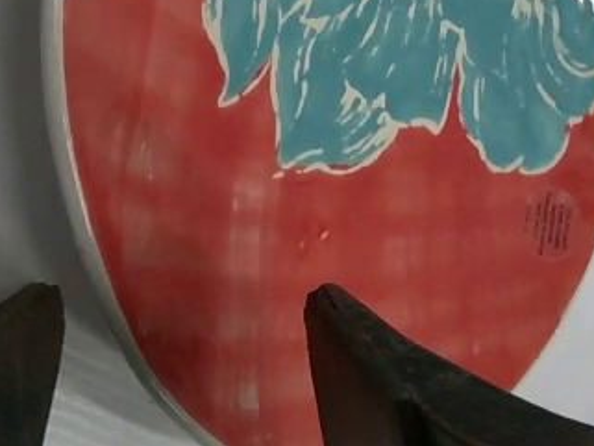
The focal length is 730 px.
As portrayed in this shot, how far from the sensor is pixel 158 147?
5.44 inches

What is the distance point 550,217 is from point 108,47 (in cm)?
17.5

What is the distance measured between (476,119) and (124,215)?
0.431ft

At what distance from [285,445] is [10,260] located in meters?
0.076

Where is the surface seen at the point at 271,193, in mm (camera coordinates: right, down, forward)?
(-6, -7, 169)

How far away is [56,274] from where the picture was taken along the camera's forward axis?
14.5 centimetres

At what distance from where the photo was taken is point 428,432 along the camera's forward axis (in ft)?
0.260

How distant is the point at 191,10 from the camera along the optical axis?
0.142m

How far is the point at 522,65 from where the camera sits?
0.237 metres

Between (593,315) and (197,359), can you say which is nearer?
(197,359)

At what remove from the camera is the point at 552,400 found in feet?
1.033

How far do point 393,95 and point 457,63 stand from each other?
0.030 m

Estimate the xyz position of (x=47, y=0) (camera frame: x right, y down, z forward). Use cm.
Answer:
(-3.9, -3.5, 10.9)

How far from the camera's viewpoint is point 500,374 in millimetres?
232

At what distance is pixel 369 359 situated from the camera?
0.105 metres

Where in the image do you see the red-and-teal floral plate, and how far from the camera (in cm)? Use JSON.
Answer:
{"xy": [385, 100], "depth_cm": 19.6}

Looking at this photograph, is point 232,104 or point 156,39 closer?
point 156,39

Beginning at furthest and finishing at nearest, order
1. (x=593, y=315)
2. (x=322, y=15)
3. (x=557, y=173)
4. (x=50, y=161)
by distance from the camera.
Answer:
1. (x=593, y=315)
2. (x=557, y=173)
3. (x=322, y=15)
4. (x=50, y=161)
